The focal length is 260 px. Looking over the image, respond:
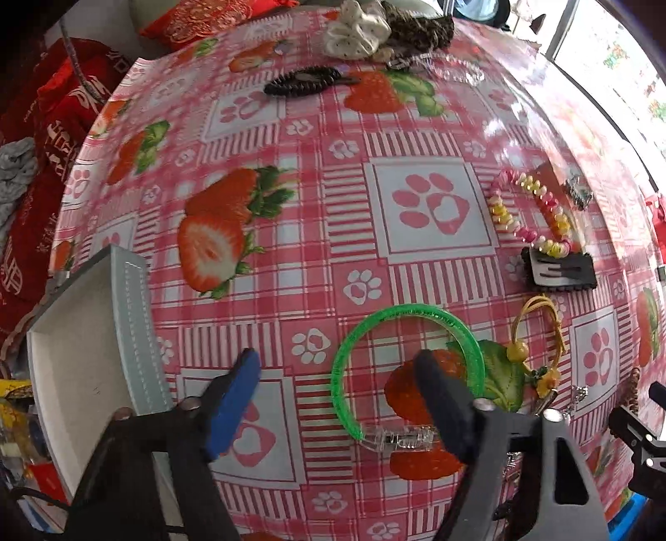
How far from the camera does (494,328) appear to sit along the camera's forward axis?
0.123 metres

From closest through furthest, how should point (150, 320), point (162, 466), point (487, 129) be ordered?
point (162, 466) < point (150, 320) < point (487, 129)

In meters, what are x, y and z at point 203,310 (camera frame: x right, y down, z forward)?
(-0.078, 0.015, 0.137)

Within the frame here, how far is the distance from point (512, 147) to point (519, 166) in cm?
2.0

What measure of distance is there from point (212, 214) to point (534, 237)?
205mm

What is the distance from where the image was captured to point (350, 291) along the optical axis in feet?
0.437

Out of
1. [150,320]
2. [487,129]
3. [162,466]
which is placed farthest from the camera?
[487,129]

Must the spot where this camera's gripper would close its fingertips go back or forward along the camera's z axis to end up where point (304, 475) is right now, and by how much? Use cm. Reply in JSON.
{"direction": "back", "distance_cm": 1.9}

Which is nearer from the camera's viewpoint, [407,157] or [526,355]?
[526,355]

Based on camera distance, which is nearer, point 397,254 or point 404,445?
point 404,445

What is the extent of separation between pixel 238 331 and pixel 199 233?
0.232ft

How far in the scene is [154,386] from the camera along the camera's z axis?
0.113 m

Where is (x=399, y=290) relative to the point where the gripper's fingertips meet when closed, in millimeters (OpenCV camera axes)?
(33, -32, 1)

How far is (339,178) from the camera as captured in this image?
0.490 ft

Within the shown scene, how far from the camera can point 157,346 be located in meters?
0.133

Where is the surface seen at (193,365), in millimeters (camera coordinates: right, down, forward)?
(-84, 47, 130)

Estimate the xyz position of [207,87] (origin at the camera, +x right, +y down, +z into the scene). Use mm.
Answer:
(-142, -219, 195)

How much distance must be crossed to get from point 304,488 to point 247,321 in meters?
0.102

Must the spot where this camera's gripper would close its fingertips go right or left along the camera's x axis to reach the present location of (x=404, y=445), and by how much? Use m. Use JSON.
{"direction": "right", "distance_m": 0.033}

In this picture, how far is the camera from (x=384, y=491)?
4.20 inches

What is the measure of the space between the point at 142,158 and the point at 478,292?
0.302 metres

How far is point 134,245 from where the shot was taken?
0.153 meters

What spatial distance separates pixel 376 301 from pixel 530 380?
0.356ft

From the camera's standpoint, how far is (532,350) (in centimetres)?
11.8

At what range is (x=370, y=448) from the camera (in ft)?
0.372

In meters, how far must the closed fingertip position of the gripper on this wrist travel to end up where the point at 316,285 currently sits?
0.036

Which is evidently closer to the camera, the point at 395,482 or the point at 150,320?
the point at 395,482
